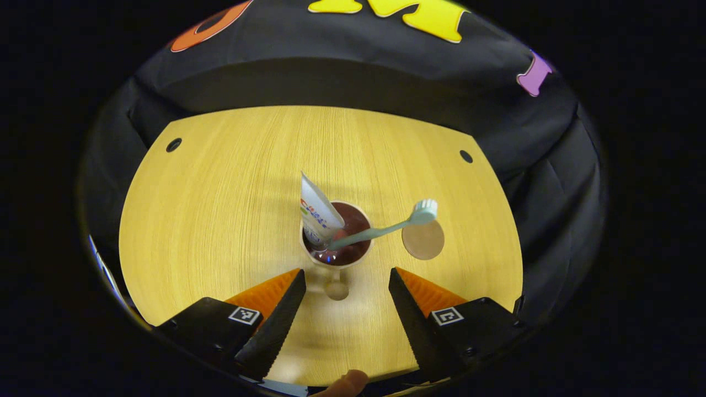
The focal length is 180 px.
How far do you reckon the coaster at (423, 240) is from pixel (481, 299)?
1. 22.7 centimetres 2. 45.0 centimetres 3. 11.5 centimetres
1. 22.7 centimetres
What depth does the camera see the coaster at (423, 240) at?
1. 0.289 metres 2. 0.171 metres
1. 0.289 metres
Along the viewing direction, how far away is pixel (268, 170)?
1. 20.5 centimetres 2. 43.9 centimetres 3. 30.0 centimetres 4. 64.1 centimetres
3. 30.0 centimetres
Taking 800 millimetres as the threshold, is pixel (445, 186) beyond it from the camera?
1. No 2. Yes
1. No
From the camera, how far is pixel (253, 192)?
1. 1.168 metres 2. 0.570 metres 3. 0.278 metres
3. 0.278 metres
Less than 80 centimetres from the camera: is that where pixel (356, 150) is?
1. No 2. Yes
2. Yes
